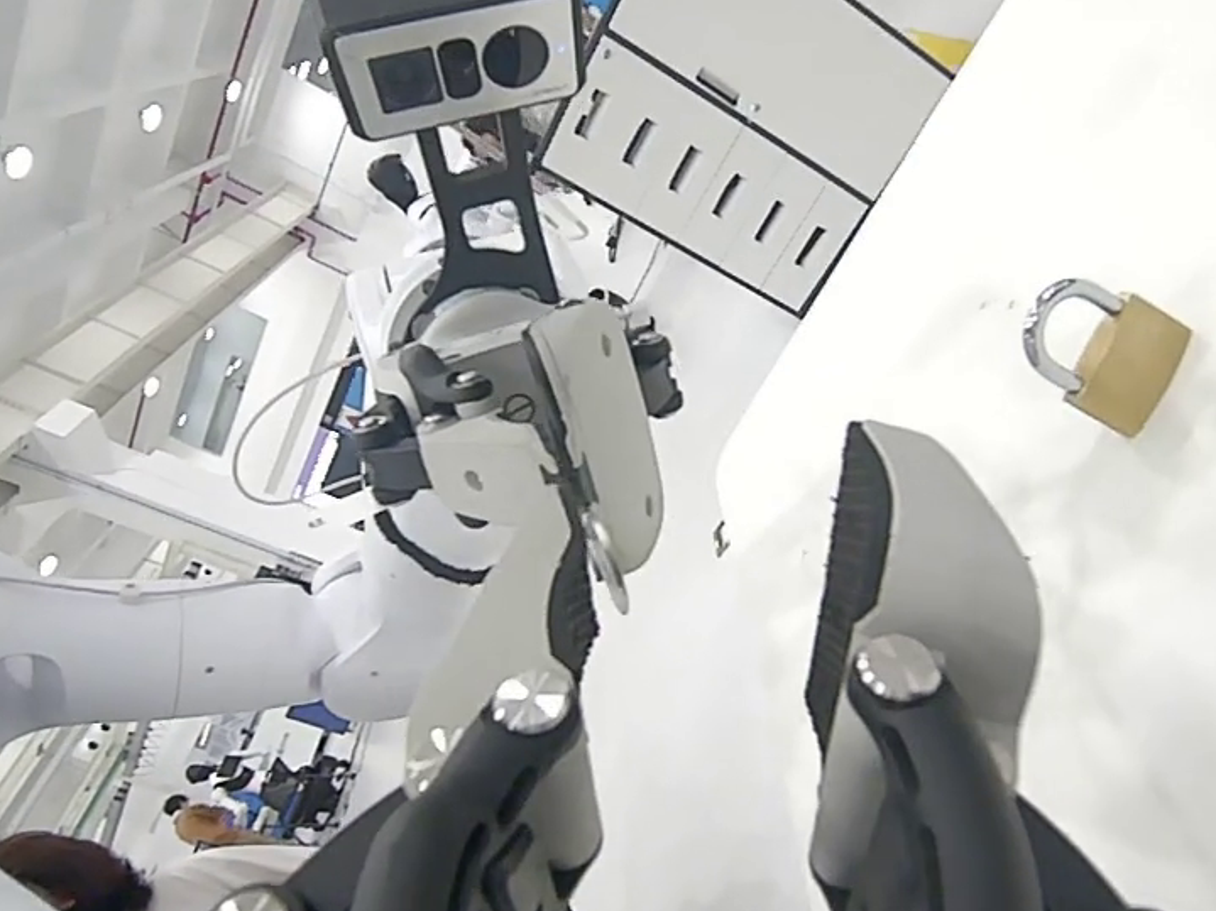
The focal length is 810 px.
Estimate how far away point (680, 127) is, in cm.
194.7
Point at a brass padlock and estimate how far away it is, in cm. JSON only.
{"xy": [1127, 364], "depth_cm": 28.6}
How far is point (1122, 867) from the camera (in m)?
0.233
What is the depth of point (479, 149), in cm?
26.6
